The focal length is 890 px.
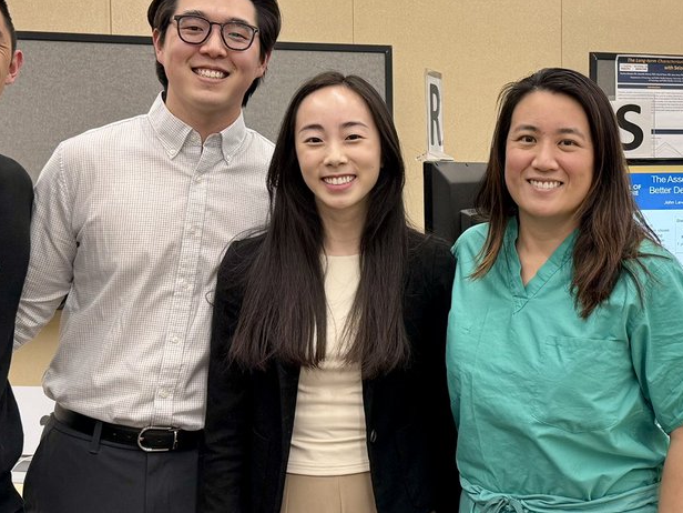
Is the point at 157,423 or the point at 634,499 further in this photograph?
the point at 157,423

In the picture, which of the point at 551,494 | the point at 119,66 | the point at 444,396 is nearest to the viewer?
the point at 551,494

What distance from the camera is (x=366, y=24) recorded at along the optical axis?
4.49 meters

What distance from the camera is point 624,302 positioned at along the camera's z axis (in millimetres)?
1230

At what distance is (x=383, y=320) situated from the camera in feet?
4.56

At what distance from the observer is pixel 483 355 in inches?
50.9

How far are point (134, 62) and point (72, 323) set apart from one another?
8.77ft

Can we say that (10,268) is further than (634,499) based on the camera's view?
Yes

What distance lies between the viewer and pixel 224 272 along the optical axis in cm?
152

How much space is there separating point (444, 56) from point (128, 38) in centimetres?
157

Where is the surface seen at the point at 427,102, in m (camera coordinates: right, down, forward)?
(0.20, -0.36, 2.10)

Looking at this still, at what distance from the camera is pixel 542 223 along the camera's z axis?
1.34 m

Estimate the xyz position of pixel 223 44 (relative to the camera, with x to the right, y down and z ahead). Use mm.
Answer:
(-210, -375, 1608)

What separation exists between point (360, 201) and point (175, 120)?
41 centimetres

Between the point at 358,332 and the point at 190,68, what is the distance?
1.91 feet

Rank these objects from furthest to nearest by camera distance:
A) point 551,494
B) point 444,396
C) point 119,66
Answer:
point 119,66 > point 444,396 > point 551,494

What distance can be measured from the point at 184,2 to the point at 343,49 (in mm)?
2706

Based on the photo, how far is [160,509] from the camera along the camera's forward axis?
1519 millimetres

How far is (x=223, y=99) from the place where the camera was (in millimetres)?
1610

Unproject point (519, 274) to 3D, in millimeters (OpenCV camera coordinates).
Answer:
(265, 28, 1331)

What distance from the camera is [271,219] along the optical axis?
1.51 metres

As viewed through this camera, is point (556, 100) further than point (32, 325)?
No

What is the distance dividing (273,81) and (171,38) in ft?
8.63
